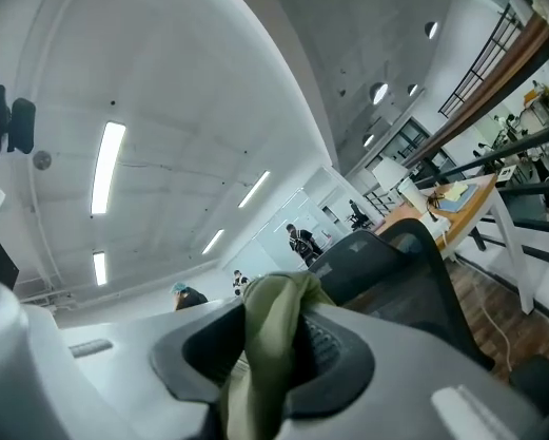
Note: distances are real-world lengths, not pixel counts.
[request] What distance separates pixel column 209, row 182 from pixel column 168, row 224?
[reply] 1.65 metres
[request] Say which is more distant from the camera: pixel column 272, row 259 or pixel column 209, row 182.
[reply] Pixel column 272, row 259
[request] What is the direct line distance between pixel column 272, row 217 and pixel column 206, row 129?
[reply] 3.13 metres
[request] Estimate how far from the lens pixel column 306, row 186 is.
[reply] 4.71 metres
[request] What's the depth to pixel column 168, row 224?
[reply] 3.82 metres
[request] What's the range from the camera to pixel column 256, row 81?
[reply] 2.32 metres
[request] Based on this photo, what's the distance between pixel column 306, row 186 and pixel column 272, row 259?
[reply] 2.47 metres
